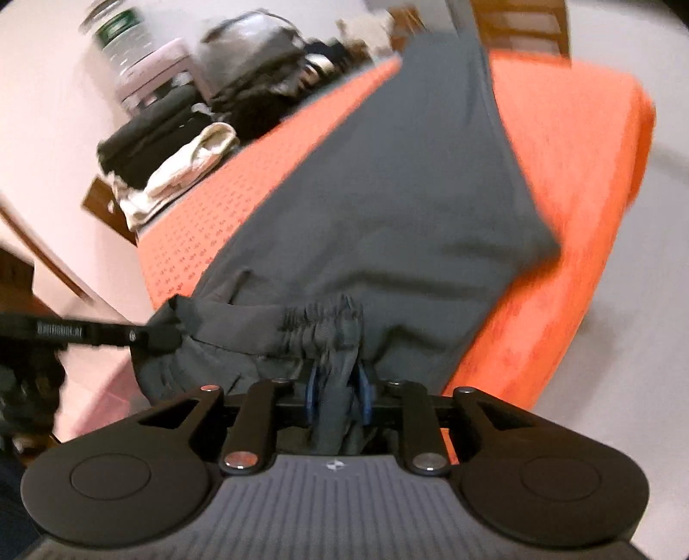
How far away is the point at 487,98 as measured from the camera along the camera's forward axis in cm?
34.9

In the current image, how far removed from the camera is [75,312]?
2600 millimetres

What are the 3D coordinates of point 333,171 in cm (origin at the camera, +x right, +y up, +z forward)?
(-0.6, 13.6, 34.9)

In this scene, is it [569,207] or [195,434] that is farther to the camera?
[569,207]

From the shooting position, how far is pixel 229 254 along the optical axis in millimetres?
302

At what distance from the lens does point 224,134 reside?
57.0cm

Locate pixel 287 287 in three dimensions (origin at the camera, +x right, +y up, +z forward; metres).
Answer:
(-0.041, 0.003, 0.253)

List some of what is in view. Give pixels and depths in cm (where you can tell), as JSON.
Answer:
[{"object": "cream rolled cloth", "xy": [189, 164], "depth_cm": 53.0}, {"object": "green-labelled container", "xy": [121, 38]}, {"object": "gathered elastic waistband", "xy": [327, 331], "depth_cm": 16.4}]

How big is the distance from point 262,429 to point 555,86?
574 mm

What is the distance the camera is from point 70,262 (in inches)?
38.11

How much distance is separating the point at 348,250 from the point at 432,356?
0.369ft

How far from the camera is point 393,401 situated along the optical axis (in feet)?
0.291

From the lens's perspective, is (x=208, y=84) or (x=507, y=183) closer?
(x=507, y=183)

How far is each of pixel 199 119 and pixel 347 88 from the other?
338mm

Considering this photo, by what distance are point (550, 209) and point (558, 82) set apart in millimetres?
351

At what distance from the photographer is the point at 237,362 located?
0.185 m

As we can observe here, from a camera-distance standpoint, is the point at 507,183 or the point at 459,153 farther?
the point at 459,153

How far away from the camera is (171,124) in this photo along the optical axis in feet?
1.840
